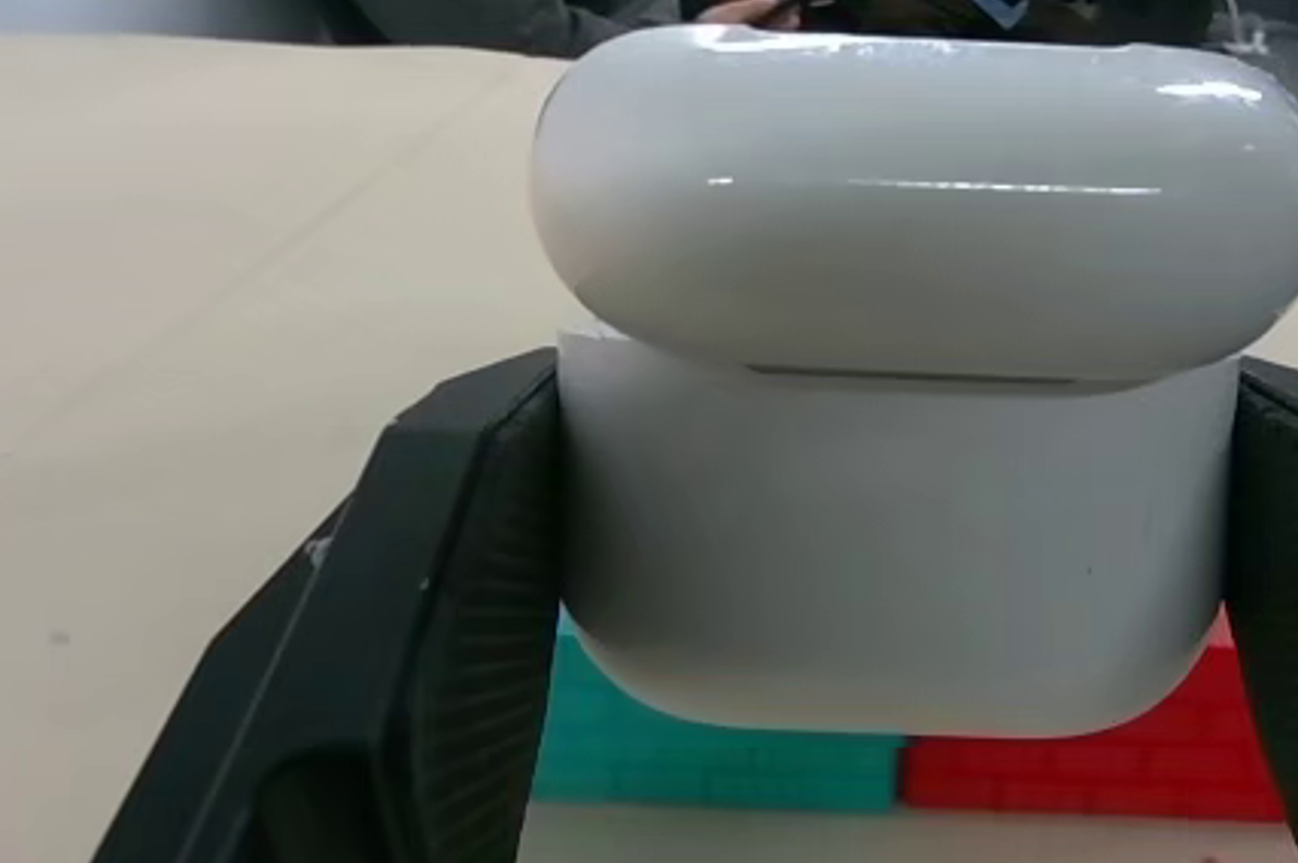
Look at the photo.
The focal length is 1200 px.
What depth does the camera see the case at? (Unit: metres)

0.081

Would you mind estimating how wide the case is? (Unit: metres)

0.050

